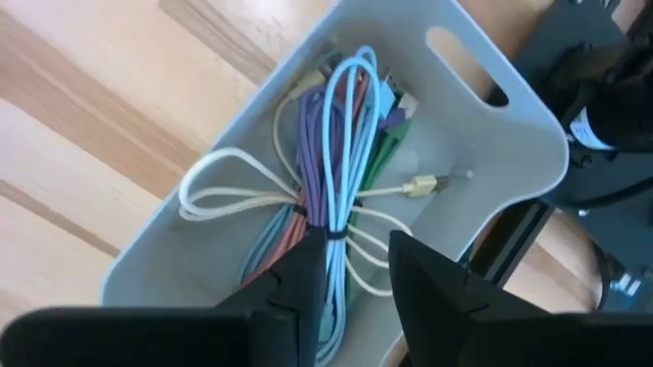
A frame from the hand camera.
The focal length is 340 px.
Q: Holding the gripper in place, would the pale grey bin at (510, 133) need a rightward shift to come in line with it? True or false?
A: false
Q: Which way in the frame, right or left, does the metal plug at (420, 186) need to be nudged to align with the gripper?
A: left
